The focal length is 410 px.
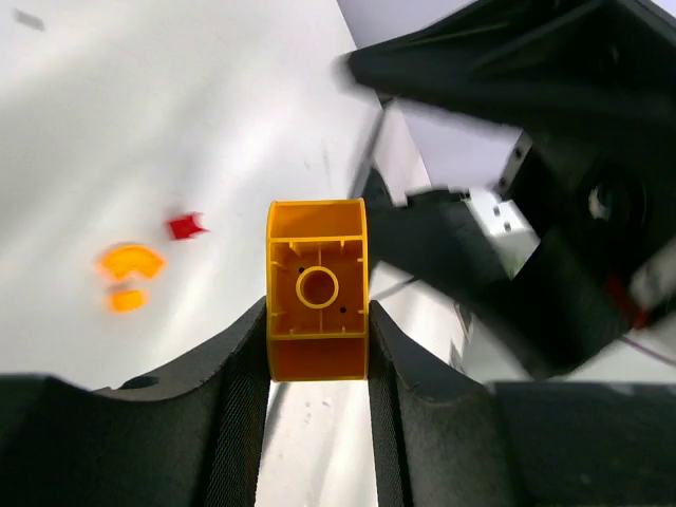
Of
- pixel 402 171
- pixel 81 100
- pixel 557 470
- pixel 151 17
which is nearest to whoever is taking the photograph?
pixel 557 470

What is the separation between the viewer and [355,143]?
603 mm

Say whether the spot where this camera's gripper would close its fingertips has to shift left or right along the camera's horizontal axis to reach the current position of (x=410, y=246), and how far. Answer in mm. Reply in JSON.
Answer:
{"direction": "right", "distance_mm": 43}

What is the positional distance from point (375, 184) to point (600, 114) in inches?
20.72

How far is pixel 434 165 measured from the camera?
83.7cm

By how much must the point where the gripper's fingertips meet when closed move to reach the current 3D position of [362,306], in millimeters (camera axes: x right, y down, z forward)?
(14, -2, -18)

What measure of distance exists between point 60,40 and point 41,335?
18.0 cm

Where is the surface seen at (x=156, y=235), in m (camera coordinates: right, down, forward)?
(-0.132, -0.015, 0.302)

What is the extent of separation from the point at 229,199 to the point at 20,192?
164 millimetres

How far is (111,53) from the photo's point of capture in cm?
28.3

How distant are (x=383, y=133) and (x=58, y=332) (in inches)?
22.04

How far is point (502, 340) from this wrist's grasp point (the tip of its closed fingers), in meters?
0.096

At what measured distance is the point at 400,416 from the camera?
0.060 metres

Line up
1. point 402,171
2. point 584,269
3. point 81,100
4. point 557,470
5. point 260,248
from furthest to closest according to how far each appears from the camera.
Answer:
1. point 402,171
2. point 260,248
3. point 81,100
4. point 584,269
5. point 557,470

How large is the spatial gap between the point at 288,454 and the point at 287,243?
340 millimetres

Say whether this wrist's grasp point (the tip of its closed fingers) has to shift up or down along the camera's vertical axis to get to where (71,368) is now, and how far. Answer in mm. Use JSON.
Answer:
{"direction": "down", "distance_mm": 49}

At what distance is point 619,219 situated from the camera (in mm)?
152

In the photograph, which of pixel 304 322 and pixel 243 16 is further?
pixel 243 16

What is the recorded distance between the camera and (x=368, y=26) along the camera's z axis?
0.649m

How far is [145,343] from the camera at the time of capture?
0.938ft

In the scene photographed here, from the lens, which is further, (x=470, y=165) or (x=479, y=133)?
(x=470, y=165)

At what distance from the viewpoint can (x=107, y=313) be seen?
0.869 ft

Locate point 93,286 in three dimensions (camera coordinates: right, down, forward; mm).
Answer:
(-153, 19, 258)

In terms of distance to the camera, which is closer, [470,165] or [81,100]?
[81,100]

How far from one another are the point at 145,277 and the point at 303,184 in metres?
0.233

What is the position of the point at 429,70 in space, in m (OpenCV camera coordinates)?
(0.028, -0.056, 0.124)

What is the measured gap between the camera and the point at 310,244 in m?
0.130
